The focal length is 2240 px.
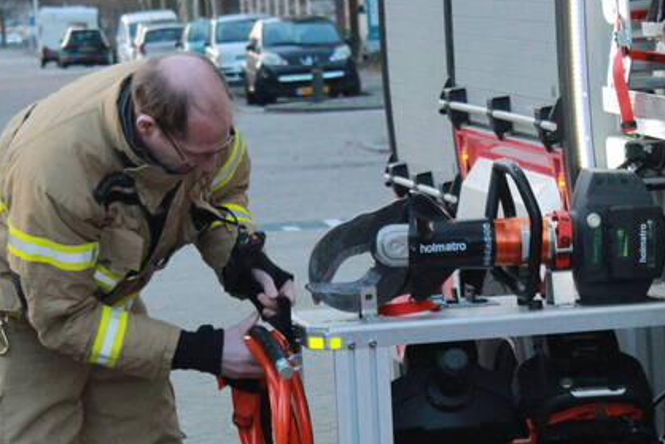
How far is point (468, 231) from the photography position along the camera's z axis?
5.05 metres

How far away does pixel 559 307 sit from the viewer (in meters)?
4.98

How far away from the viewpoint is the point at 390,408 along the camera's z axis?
4929 mm

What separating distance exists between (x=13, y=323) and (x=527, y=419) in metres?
1.23

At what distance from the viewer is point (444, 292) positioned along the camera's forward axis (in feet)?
18.8

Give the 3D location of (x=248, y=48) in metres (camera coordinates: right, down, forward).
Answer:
(-1.52, -3.18, 41.55)

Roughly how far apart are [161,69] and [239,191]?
77 centimetres

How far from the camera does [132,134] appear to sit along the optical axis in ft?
16.6

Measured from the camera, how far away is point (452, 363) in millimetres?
5058

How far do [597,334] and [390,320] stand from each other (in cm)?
62

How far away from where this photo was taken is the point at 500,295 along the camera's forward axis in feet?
19.3

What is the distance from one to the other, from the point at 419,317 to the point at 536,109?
57.6 inches

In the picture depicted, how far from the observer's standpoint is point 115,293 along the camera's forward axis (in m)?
5.48

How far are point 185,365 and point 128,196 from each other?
408 millimetres

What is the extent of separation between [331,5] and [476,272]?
187ft

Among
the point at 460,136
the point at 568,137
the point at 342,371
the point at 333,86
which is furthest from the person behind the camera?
the point at 333,86

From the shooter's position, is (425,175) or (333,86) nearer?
(425,175)

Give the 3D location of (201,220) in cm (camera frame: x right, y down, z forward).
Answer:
(-32, 0, 561)

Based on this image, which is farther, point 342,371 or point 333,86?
point 333,86

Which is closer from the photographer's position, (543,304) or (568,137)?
(543,304)

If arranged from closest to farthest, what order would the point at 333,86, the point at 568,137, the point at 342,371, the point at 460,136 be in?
the point at 342,371, the point at 568,137, the point at 460,136, the point at 333,86

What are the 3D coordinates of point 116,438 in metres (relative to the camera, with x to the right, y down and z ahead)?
(-0.53, 0.53, 5.56)

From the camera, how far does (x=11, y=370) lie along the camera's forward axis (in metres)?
5.33
